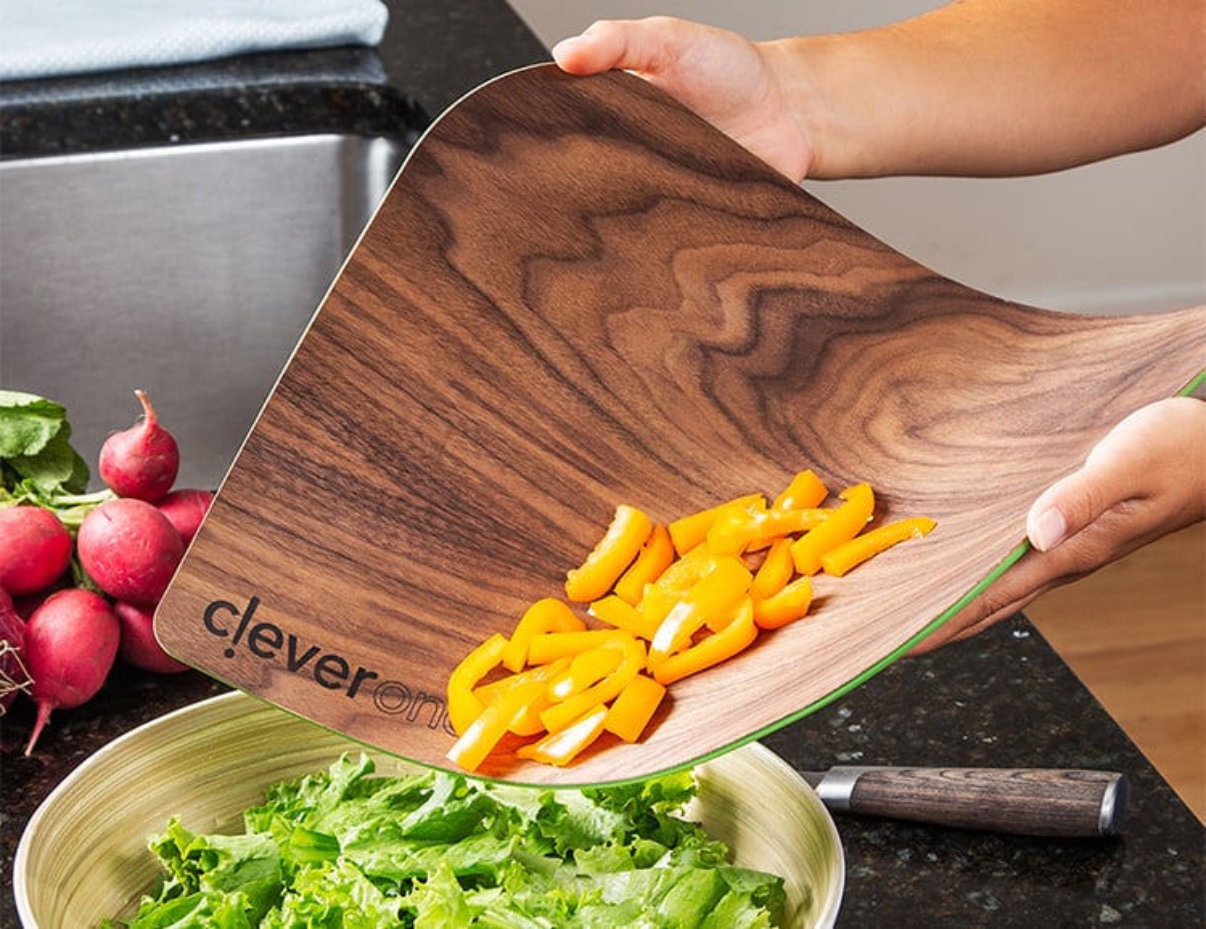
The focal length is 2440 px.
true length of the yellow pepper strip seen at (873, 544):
1.7 in
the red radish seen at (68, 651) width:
1.4 in
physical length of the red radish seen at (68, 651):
2.8 in
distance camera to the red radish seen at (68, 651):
38.4 in
